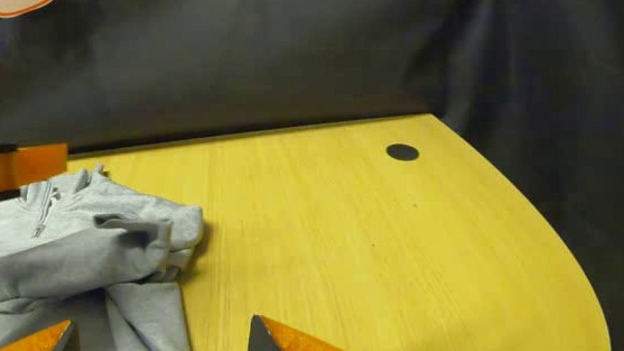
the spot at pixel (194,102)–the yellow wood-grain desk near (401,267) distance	0.45 m
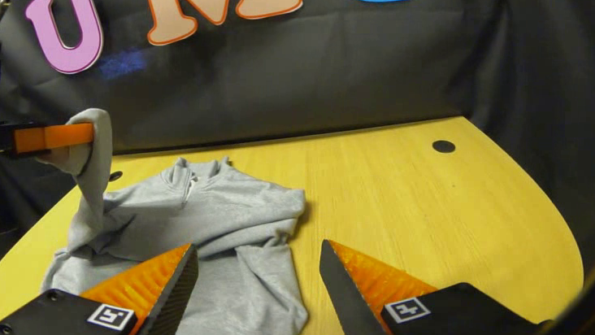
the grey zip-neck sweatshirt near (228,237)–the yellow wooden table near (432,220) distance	0.31 m
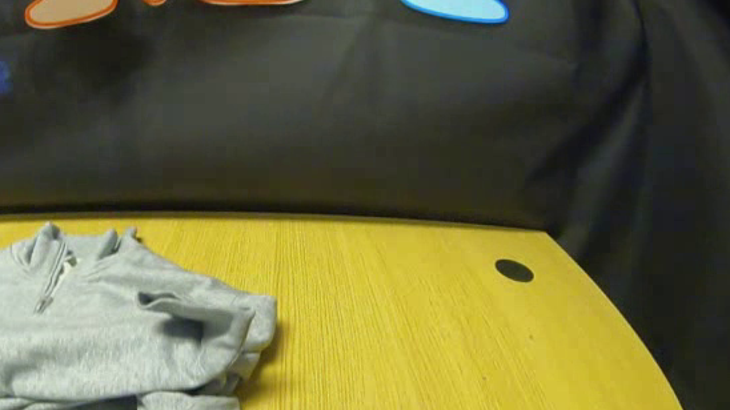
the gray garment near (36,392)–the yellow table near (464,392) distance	0.34 m
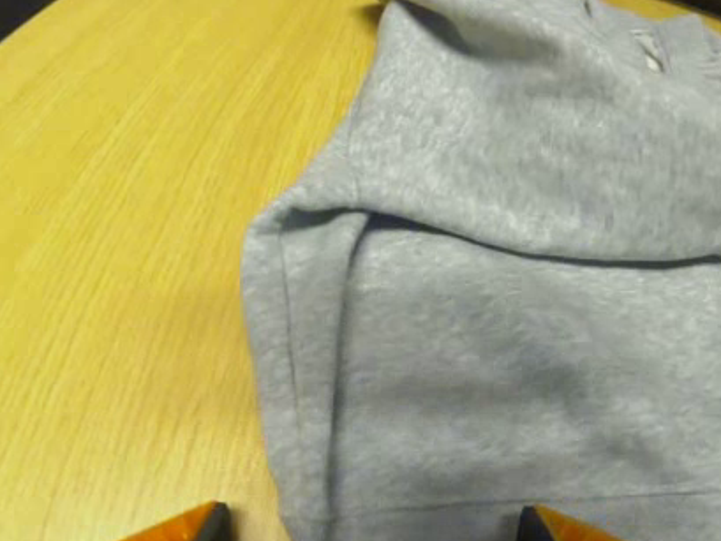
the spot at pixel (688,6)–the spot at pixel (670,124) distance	0.43 m
